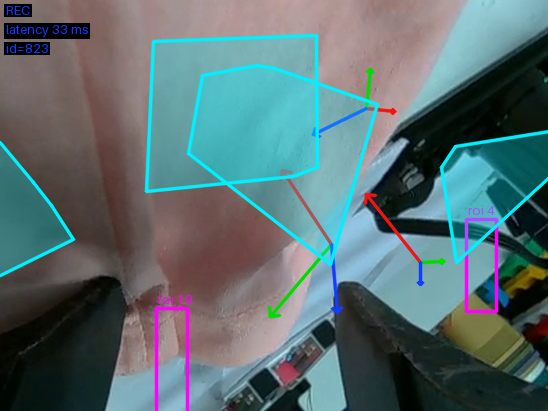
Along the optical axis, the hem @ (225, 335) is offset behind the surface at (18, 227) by 95 mm.
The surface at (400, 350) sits 93 mm from the camera.
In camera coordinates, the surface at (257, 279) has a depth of 194 mm.
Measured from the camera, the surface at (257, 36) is 113 mm away.
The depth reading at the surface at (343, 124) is 166 mm.
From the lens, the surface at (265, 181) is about 162 mm away.
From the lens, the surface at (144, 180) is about 121 mm away.
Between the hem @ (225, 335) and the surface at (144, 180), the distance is 97 mm.
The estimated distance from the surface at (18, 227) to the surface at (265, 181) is 74 mm.
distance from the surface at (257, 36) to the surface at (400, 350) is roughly 67 mm
